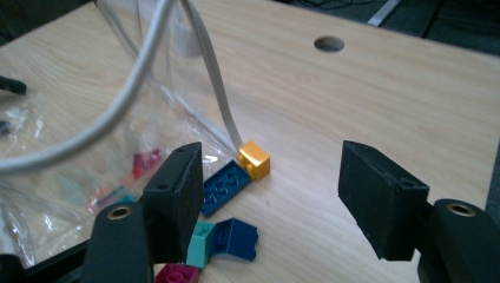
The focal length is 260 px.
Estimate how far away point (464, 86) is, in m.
0.347
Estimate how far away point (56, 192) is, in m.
0.299
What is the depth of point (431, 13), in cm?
162.5
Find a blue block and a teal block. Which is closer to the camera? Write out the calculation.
Blue block: at (231, 179), depth ≈ 28.0 cm
Teal block: at (198, 250), depth ≈ 22.6 cm
Compare the depths: 22.6 < 28.0
Closer to the camera: teal block
